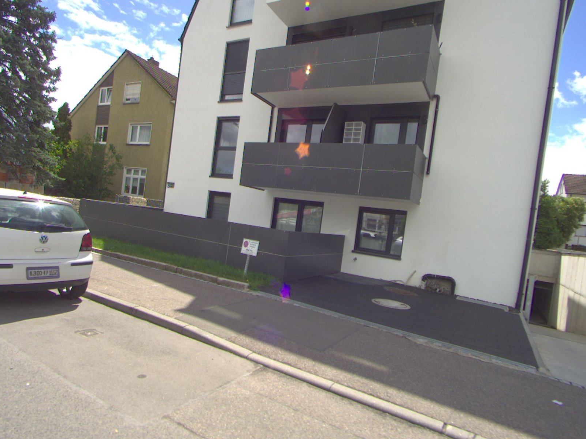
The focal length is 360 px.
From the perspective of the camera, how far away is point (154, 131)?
885 inches

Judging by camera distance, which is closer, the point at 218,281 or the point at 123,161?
the point at 218,281

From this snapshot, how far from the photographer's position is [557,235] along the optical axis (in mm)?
34441

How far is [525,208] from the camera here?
9.15 m

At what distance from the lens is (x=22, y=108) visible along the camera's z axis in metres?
16.0

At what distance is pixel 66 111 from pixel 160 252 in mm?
20813

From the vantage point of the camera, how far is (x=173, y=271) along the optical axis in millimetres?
7796

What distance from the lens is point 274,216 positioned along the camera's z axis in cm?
1271

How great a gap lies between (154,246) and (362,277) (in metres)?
6.13

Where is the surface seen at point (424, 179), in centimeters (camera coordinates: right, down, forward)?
(366, -107, 1026)

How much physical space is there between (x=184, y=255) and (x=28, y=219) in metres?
4.99

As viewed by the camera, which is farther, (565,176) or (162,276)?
(565,176)

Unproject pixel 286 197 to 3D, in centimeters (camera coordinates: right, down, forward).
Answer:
(-24, -71, 1242)

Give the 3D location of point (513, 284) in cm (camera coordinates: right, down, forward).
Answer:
(547, 155, 915)

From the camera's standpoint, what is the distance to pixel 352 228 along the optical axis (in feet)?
36.8

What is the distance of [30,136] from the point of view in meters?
15.8

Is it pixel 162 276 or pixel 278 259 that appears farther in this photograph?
pixel 278 259

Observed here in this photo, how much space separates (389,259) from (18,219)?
348 inches

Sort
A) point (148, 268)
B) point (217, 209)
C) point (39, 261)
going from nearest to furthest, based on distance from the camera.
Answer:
point (39, 261), point (148, 268), point (217, 209)

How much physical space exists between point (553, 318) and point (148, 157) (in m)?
26.9

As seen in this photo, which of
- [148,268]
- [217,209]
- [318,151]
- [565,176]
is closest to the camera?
[148,268]

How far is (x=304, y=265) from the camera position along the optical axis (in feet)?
29.4

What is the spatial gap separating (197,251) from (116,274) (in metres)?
2.64
